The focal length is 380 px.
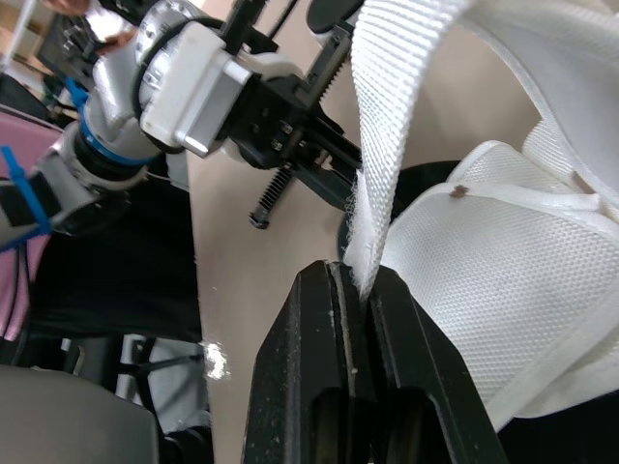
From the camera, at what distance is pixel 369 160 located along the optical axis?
0.074 metres

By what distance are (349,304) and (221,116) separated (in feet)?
0.360

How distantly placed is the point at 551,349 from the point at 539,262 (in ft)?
0.099

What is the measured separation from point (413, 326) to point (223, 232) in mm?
285

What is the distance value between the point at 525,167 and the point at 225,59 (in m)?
0.130

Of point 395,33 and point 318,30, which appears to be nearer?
point 395,33

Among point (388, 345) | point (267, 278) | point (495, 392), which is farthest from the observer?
point (267, 278)

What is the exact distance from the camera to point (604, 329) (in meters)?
0.119

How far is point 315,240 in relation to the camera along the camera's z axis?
0.257 meters

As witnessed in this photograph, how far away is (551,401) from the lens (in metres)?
0.132

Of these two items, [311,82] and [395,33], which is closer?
[395,33]

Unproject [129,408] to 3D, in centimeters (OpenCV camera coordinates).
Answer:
(-15.3, 14.7, 32.0)

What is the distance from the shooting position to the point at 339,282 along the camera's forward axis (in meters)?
0.075

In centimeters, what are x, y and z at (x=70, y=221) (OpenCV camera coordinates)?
(-20.6, -1.2, 32.4)

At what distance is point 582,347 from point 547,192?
0.190 feet

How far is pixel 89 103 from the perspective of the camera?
266 millimetres

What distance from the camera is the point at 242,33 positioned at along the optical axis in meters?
0.160

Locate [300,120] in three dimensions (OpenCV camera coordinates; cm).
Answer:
(-0.5, -5.7, 18.8)

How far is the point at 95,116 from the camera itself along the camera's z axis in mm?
263

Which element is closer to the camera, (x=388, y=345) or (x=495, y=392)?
(x=388, y=345)

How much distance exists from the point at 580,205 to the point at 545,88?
53mm

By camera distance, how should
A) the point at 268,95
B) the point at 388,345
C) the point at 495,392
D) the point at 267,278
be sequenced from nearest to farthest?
1. the point at 388,345
2. the point at 495,392
3. the point at 268,95
4. the point at 267,278

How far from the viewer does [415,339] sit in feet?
0.211
